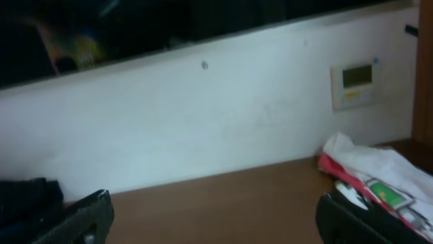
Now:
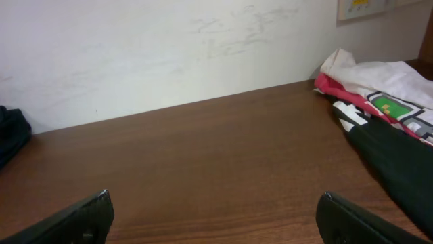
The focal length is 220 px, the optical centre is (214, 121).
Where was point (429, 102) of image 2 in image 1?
[419, 193]
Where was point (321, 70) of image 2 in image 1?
[324, 151]
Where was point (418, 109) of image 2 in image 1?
[410, 199]
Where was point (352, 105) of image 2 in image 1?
[353, 189]
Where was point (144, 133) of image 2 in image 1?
[166, 207]
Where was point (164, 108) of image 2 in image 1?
[183, 180]
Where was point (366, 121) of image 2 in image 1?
[367, 208]
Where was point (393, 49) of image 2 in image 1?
[386, 129]
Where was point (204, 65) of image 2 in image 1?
[220, 144]
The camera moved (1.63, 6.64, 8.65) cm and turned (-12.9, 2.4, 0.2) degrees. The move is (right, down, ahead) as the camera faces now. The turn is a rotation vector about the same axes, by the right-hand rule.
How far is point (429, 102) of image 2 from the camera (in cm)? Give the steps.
Match in image 1: (419, 193)
Lens distortion: small
Corrected for the turn = (419, 193) rotated by (12.9, -2.4, -0.2) degrees = (394, 139)
Disparity in y = 139 − 102 = 37 px
Pixels from centre = 139 − 121 = 18 px
Depth = (focal length × move down − pixels from centre × move ahead) ÷ disparity = (220 × 6.64 − 18 × 8.65) ÷ 37 = (1460.8 − 155.7) ÷ 37 = 1305.1 ÷ 37 = 35.3 cm
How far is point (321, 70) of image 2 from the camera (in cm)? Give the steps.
Match in image 1: (324, 151)
Lens distortion: small
Corrected for the turn = (324, 151) rotated by (12.9, -2.4, -0.2) degrees = (312, 101)
Disparity in y = 101 − 70 = 31 px
Pixels from centre = 101 − 121 = -20 px
Depth = (focal length × move down − pixels from centre × move ahead) ÷ disparity = (220 × 6.64 − (-20) × 8.65) ÷ 31 = (1460.8 − (-173)) ÷ 31 = 1633.8 ÷ 31 = 52.7 cm
